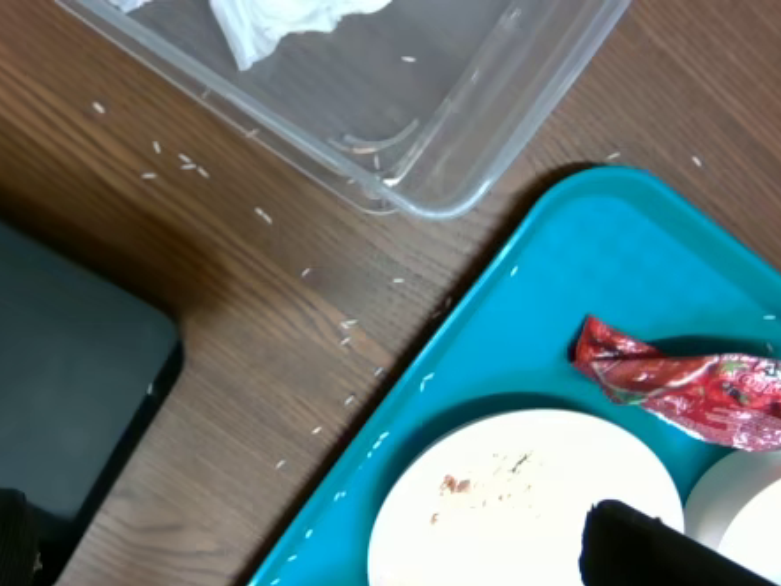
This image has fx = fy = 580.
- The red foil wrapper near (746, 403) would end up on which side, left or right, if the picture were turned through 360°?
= right
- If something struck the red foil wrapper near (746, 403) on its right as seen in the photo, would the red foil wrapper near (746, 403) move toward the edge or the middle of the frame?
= the middle
